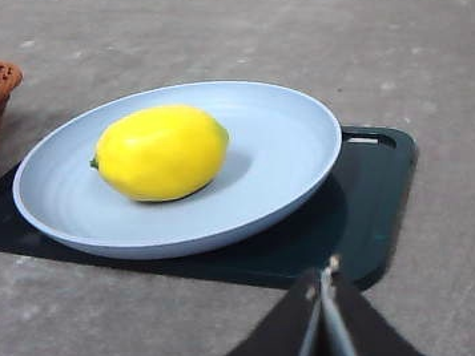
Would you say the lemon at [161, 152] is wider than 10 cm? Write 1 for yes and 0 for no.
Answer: 0
